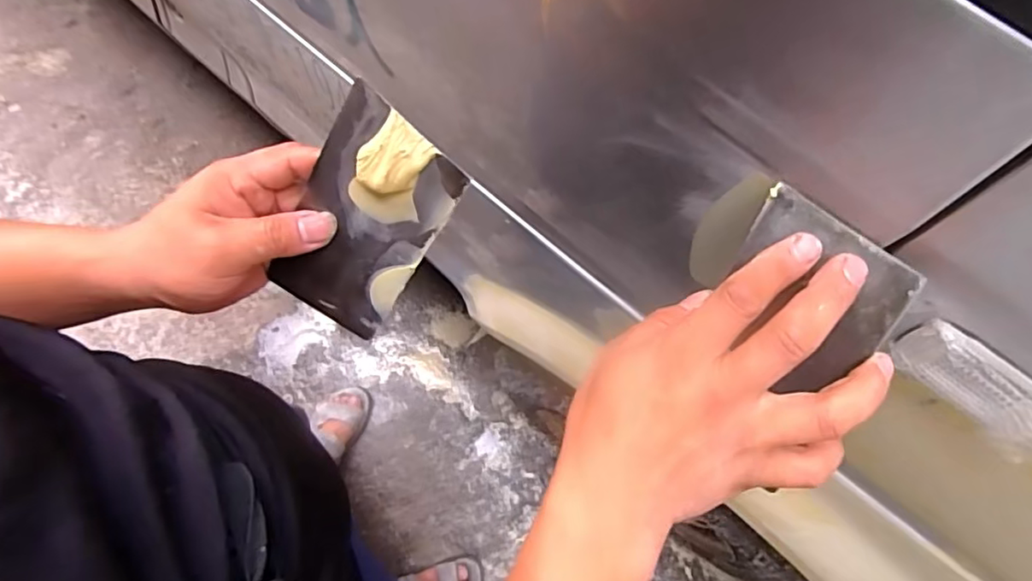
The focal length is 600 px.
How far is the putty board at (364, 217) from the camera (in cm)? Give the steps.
Edge pixels: (411, 125), (302, 302)
Physical size ≈ 11.3 cm
Apparent size = √((411 - 302)² + (302 - 125)²) = 208 px
Distance = focal length × physical size / apparent size = 600 × 11.3 / 208 = 32.6 cm
